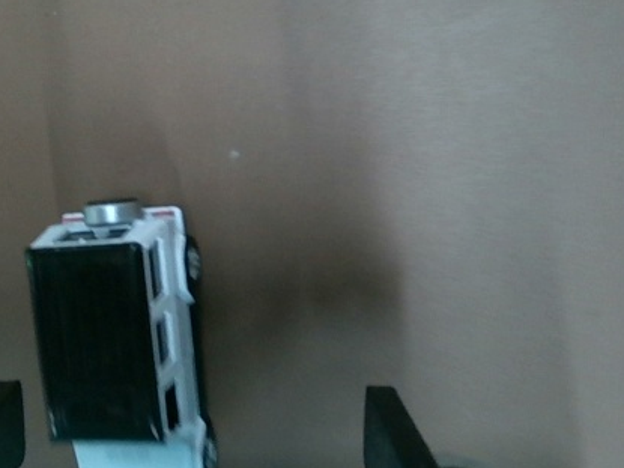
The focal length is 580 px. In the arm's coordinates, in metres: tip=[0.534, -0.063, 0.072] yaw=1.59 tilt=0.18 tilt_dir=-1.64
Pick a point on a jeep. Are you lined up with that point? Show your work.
Jeep: pixel (127, 361)
Going straight down, the gripper lands at: (242, 316)
Gap right in the image ≈ -0.029 m
Gap up in the image ≈ 0.002 m
Image right, in the arm's axes = (cos(yaw), sin(yaw)) = (cos(1.59), sin(1.59)) = (-0.019, 1.000)
Image up, in the arm's axes = (-sin(yaw), cos(yaw)) = (-1.000, -0.019)
Move = gap right × image right + gap up × image up = -0.029 × (-0.019, 1.000) + 0.002 × (-1.000, -0.019) = (-0.001, -0.029) m
Goal = tip + move = (0.534, -0.063) + (-0.001, -0.029) = (0.533, -0.092) m
Length of the move = √((-0.001)² + (-0.029)²) = 0.029 m
Lined up (within 0.02 m)? 0.029 ≥ 0.02, so no
